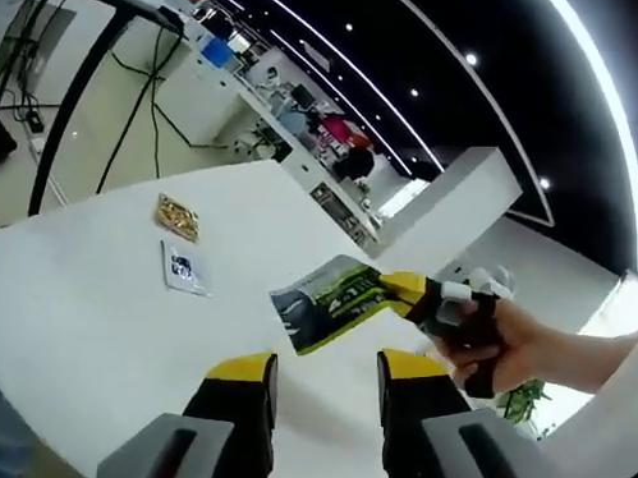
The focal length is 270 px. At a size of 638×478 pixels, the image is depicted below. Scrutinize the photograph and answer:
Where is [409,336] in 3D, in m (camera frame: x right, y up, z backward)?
(0.290, -0.316, -0.796)

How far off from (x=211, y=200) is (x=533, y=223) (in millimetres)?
4201

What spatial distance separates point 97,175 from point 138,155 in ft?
1.698

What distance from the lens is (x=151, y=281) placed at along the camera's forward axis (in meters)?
0.198

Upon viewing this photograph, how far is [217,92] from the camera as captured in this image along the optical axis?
221.3 centimetres

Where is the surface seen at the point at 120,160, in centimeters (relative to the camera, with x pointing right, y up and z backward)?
(-126.8, 48.8, -132.9)

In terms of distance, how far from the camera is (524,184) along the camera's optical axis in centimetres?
270.9

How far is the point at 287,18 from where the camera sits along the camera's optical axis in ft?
13.769

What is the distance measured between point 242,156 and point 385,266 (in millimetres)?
2390

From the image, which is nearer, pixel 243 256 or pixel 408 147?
pixel 243 256

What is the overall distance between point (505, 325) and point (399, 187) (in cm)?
492.8

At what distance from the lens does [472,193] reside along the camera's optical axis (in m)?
2.679

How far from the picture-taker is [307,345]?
0.790 ft

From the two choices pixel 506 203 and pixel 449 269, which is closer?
pixel 506 203

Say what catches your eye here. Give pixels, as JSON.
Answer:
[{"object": "white counter", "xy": [69, 316]}]

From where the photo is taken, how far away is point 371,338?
528 millimetres

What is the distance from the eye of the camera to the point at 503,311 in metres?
0.227

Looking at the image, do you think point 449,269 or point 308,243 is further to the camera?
point 449,269
